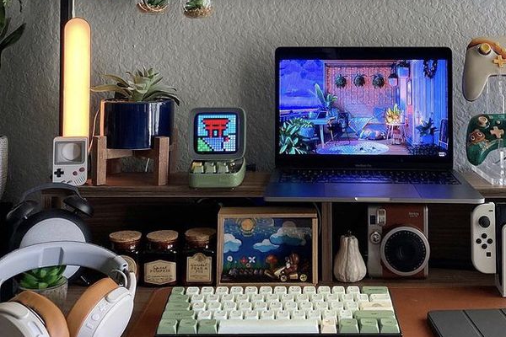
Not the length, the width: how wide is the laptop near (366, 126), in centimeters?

About 28.1cm.

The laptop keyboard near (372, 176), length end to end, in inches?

About 10.6in.

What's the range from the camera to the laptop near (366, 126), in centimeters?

About 164.8cm.

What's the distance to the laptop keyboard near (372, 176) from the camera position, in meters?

About 1.600m.

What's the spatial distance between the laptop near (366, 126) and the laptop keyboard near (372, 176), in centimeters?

About 8.7cm.

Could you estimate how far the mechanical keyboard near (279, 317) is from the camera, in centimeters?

About 131.5cm.

